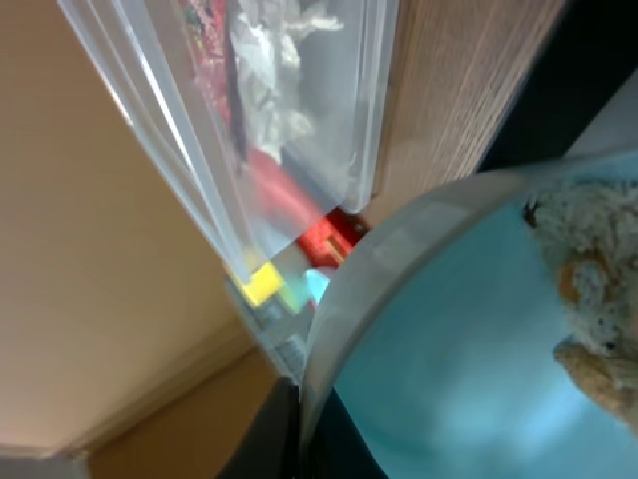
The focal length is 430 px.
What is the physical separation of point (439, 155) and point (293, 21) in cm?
9.8

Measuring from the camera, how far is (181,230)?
80.4 cm

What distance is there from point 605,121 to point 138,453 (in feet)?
4.412

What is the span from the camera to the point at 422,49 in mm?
184

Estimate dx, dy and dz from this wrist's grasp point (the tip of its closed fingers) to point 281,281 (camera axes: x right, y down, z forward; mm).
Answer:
(-45, 19, 459)

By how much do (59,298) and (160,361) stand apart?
1.357 ft

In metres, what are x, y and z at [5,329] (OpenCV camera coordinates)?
(-0.538, 0.154, 0.713)

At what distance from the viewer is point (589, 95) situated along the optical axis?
0.131 metres

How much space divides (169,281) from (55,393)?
0.372 metres

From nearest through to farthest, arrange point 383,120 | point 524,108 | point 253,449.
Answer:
1. point 253,449
2. point 524,108
3. point 383,120

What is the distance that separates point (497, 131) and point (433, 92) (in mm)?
38

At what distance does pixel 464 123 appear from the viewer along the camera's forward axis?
190 millimetres

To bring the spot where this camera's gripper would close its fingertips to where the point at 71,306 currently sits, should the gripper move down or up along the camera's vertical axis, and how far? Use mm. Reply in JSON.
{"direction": "down", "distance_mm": 89}

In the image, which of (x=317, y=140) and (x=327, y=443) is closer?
(x=327, y=443)

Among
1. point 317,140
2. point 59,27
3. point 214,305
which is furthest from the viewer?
point 214,305

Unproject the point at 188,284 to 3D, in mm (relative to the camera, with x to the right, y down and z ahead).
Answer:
(-288, 98, 937)

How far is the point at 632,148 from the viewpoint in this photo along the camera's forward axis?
13.1 cm

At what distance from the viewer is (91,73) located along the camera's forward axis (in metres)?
0.510

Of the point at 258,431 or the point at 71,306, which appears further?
the point at 71,306

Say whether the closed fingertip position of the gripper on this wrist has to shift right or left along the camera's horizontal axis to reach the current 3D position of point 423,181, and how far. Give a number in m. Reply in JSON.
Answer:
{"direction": "right", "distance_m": 0.063}

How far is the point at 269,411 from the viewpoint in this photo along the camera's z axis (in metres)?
0.074

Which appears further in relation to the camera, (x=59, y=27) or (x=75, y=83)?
(x=75, y=83)

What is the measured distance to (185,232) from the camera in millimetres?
815

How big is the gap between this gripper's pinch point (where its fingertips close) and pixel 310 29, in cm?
18.2

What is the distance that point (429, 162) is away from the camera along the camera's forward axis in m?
0.229

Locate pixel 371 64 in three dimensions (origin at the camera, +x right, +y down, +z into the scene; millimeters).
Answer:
(25, -85, 211)

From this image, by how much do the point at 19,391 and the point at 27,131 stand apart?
2.021 feet
